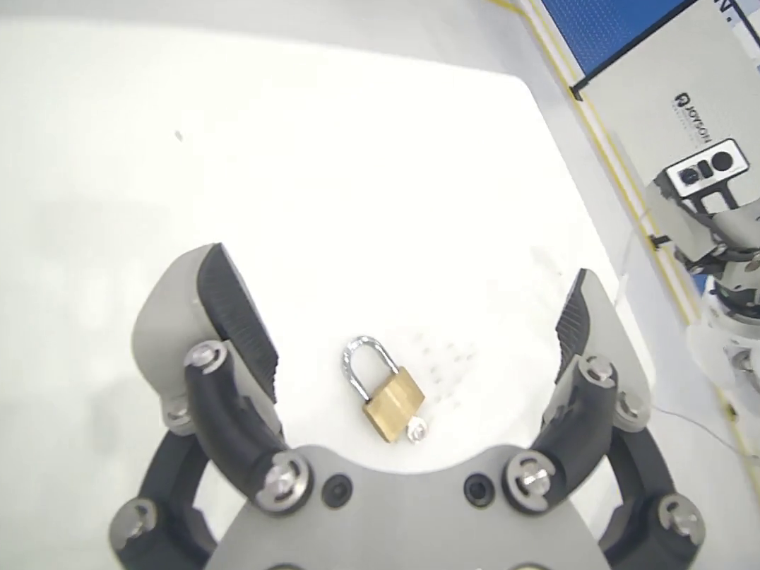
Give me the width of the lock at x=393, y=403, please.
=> around 4.2 cm
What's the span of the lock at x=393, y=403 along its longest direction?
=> around 9.6 cm
